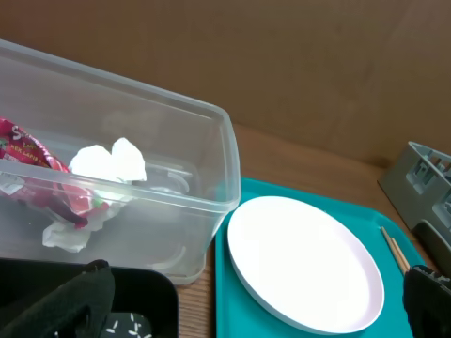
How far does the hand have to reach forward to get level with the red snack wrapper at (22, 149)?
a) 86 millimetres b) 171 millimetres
b
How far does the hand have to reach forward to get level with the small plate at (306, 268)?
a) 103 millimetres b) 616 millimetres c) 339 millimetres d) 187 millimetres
d
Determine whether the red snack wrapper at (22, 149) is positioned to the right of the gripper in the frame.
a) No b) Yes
a
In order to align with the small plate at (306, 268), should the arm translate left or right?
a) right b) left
a
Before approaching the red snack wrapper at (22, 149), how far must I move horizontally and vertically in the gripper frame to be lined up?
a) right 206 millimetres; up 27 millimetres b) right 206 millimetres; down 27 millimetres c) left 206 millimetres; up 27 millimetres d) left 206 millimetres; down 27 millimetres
d
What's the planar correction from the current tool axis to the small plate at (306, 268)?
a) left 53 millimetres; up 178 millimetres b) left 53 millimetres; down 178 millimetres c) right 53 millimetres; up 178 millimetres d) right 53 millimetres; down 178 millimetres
d
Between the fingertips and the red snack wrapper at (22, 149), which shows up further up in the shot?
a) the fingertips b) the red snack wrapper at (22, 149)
b
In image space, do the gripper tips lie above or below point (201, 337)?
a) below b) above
b
